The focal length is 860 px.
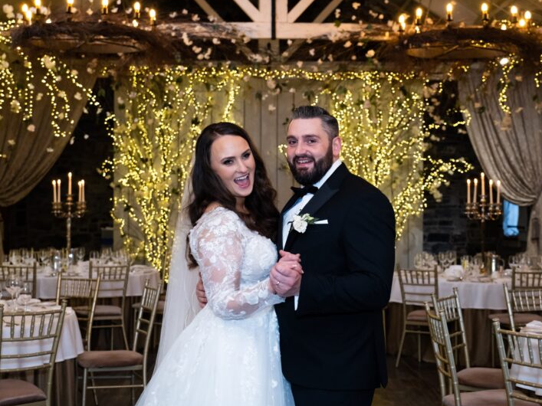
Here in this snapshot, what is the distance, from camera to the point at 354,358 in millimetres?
2997

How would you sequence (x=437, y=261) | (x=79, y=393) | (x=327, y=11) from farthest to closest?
(x=327, y=11)
(x=437, y=261)
(x=79, y=393)

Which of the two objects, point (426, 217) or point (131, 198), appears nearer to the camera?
point (131, 198)

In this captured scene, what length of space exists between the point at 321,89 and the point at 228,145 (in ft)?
24.7

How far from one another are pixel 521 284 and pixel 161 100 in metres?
4.82

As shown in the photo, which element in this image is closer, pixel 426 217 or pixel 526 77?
pixel 526 77

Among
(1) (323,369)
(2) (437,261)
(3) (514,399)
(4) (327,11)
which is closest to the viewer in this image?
(1) (323,369)

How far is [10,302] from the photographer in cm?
579

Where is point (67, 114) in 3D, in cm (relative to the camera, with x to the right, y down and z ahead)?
(-252, -110, 1070)

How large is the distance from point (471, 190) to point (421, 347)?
6.02 m

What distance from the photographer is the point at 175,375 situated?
10.8 ft

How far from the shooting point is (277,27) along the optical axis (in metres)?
8.99

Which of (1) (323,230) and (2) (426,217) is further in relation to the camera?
(2) (426,217)

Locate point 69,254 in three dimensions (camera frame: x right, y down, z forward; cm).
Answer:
(-216, 55, 924)

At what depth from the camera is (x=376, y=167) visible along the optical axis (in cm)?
1047

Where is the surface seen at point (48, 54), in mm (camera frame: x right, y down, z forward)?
(-2257, -1514, 8741)

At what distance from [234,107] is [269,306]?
7.75 metres

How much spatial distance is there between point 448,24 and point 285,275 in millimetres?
5757

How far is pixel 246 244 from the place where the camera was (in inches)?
130

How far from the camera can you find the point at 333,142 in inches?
122

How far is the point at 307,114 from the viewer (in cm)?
306

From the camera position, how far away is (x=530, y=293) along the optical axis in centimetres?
713

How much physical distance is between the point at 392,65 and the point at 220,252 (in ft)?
22.1
